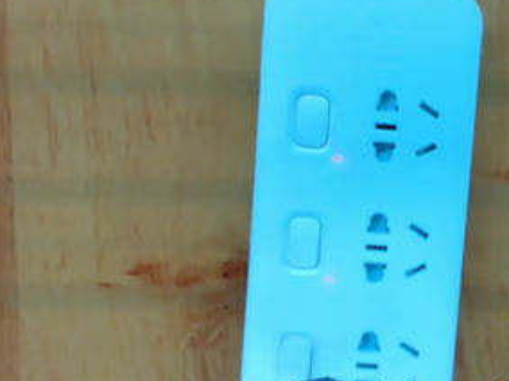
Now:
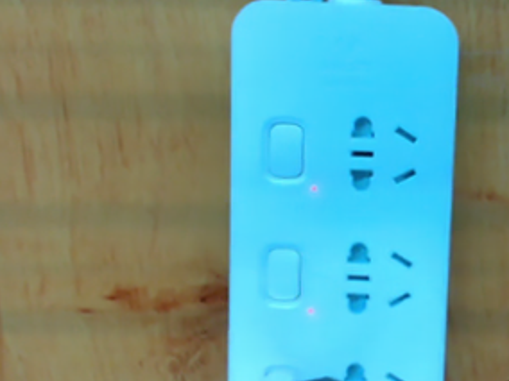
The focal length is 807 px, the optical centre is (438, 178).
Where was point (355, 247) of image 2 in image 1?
[375, 217]
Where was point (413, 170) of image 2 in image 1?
[434, 145]
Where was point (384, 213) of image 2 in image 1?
[404, 186]
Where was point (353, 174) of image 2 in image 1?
[377, 146]
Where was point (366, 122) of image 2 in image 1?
[391, 96]
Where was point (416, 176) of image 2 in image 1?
[437, 150]
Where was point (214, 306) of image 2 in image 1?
[235, 282]
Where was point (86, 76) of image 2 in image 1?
[116, 51]
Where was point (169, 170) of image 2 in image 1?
[195, 146]
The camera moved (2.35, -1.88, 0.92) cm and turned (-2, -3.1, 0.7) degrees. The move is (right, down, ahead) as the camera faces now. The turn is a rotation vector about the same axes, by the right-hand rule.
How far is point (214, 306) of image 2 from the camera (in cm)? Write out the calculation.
Match in image 1: (235, 282)
Lens distortion: small
Without the rotation = (235, 282) rotated by (2, 3.1, -0.7) degrees = (283, 255)
Shift in x = 283 - 214 = 69 px
Pixels from centre = 283 - 438 = -155 px
Depth = (focal length · move right - pixels from centre · move ahead) / shift = (807 · 2.35 - (-155) · 0.92) / 69 = (1896.45 - (-142.6)) / 69 = 2039.05 / 69 = 29.6 cm
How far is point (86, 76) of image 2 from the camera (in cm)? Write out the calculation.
Match in image 1: (116, 51)
Lens distortion: small
Without the rotation = (116, 51) rotated by (2, 3.1, -0.7) degrees = (162, 28)
Shift in x = 162 - 86 = 76 px
Pixels from centre = 162 - 438 = -276 px
Depth = (focal length · move right - pixels from centre · move ahead) / shift = (807 · 2.35 - (-276) · 0.92) / 76 = (1896.45 - (-253.92)) / 76 = 2150.37 / 76 = 28.3 cm
